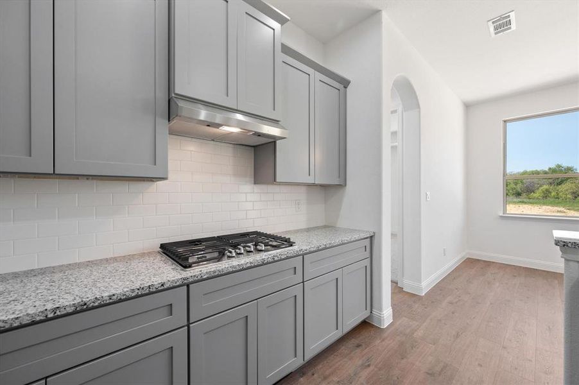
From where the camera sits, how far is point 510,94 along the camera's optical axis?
454 centimetres

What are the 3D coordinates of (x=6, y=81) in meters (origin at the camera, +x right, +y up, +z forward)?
(-1.19, 0.47, 1.05)

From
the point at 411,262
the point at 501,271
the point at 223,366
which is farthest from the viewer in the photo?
the point at 501,271

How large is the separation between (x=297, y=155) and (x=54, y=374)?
1.95 metres

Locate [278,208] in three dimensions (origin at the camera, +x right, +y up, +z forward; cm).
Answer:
(-12, -16, 258)

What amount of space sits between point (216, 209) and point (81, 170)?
3.25 ft

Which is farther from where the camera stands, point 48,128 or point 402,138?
point 402,138

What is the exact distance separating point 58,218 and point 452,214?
5.12 m

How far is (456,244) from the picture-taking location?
15.0ft

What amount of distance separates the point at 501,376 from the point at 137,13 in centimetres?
339

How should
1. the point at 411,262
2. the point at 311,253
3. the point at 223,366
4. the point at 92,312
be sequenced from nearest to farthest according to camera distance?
the point at 92,312 → the point at 223,366 → the point at 311,253 → the point at 411,262

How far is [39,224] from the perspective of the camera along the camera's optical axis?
1.35m

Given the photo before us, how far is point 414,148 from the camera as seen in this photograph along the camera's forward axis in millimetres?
3291

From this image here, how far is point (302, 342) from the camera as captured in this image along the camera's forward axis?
1.81 metres

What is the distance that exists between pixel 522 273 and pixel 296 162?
4550mm

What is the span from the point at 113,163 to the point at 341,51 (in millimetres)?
2637

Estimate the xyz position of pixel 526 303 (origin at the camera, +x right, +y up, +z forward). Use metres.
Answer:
(2.89, -1.36, 3.04)

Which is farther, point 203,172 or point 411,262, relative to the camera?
point 411,262

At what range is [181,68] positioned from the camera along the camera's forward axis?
4.77 feet

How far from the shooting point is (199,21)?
1.54 m

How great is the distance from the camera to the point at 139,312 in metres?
1.10

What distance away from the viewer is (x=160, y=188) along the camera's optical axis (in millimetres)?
1765

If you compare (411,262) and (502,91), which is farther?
(502,91)
